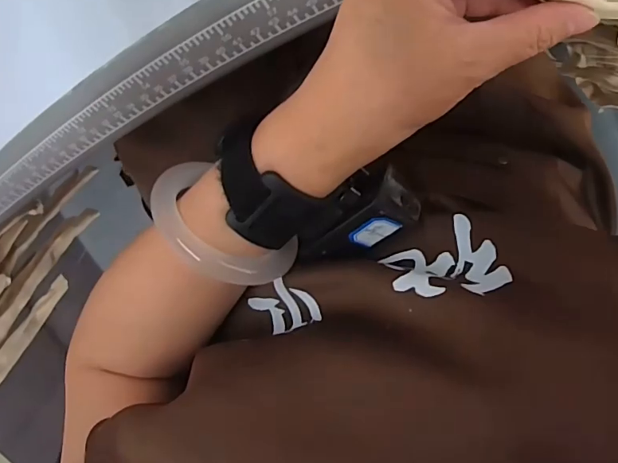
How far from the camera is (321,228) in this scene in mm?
232

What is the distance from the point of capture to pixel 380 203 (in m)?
0.22

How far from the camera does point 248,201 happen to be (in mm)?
203

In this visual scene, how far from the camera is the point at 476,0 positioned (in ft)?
0.60

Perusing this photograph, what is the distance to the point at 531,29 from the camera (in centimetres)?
15.3

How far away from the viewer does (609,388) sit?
144 mm

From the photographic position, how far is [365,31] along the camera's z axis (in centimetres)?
15.9

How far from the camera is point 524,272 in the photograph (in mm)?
202

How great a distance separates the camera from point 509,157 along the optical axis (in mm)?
324

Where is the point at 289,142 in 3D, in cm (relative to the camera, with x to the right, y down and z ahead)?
(-0.8, -3.4, 19.1)
